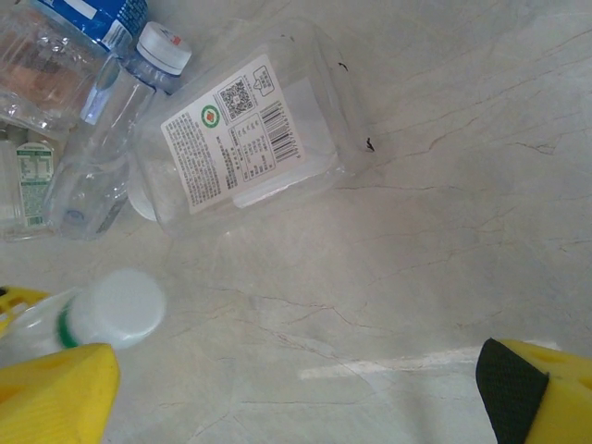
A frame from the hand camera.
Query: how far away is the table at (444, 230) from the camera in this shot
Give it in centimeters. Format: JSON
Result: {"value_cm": 20.5}
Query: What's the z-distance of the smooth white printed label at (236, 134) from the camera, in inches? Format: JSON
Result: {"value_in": 7.8}
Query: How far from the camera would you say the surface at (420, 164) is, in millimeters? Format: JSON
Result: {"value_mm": 206}
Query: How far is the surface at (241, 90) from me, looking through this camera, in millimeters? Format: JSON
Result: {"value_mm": 192}
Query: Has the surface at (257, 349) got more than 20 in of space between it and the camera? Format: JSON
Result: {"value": false}
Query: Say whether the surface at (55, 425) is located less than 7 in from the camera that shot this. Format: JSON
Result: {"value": true}
